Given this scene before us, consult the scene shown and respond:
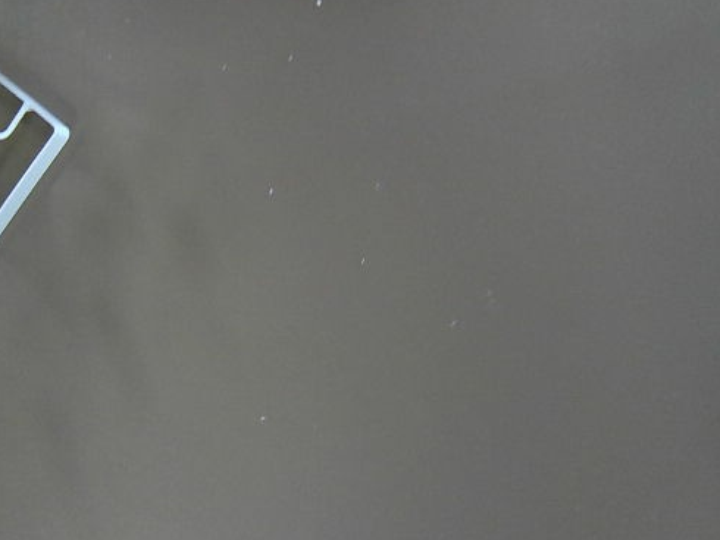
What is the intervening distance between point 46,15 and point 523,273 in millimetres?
318

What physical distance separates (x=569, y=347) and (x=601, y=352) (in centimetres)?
1.6

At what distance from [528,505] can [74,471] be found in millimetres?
263

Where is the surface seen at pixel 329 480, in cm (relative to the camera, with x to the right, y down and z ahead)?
(-1.7, 11.8, 38.0)

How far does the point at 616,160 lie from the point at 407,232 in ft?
0.37

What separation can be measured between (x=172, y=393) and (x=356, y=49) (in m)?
0.22

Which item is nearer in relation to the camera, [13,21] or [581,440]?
[581,440]

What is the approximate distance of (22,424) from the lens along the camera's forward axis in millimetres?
404

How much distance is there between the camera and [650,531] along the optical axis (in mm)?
359

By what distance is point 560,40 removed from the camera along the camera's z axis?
1.211 feet

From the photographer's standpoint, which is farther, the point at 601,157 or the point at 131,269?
the point at 131,269

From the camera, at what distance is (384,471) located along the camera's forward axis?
0.38 meters

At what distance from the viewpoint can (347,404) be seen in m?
0.38

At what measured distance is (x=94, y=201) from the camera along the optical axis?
0.40m

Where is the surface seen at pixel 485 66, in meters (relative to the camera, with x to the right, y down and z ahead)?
(0.067, -0.109, 0.373)

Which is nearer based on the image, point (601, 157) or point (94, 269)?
point (601, 157)

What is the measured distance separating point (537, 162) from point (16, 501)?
0.36 metres

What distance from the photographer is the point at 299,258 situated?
38.4 centimetres

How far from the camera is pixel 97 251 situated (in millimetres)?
399

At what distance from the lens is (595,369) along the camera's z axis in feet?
1.19

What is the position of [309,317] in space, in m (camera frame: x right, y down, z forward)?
(-0.029, 0.027, 0.383)
